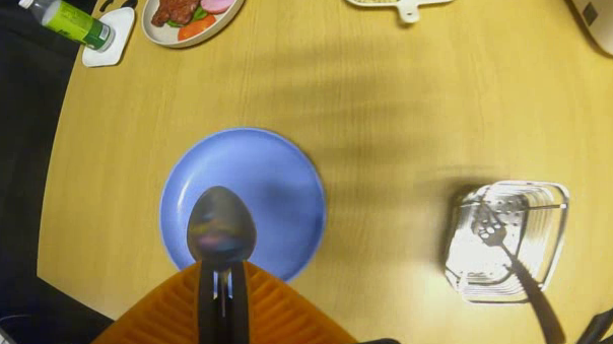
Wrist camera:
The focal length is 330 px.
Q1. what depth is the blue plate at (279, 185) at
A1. 36.0 cm.

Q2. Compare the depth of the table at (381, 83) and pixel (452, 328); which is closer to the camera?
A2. Pixel (452, 328).

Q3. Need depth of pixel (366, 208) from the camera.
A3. 33.5 cm.

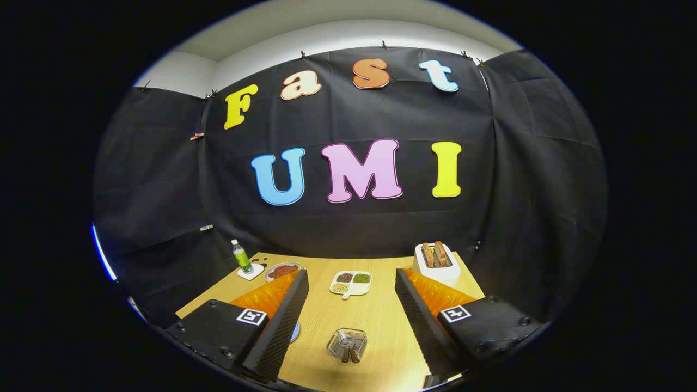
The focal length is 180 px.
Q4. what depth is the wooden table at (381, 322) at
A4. 41.7 cm.

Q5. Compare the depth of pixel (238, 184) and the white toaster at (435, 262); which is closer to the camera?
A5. The white toaster at (435, 262).

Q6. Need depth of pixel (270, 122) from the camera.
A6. 79.0 cm.

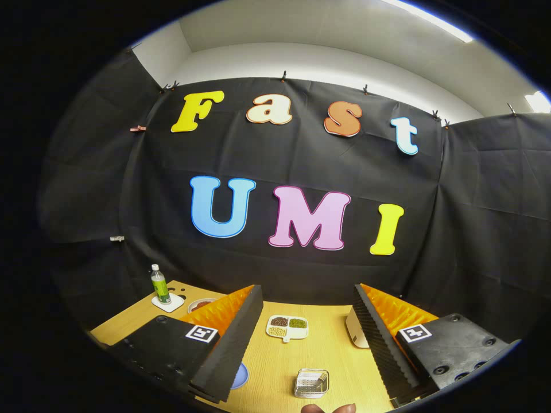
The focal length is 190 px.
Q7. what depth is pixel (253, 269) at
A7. 86.0 cm.

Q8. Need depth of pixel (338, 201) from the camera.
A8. 82.3 cm.

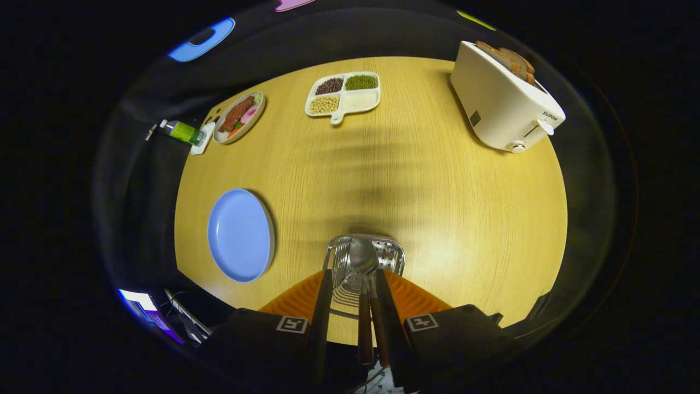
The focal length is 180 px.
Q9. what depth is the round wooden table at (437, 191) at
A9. 23.5 cm.

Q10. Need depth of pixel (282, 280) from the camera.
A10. 27.8 cm.

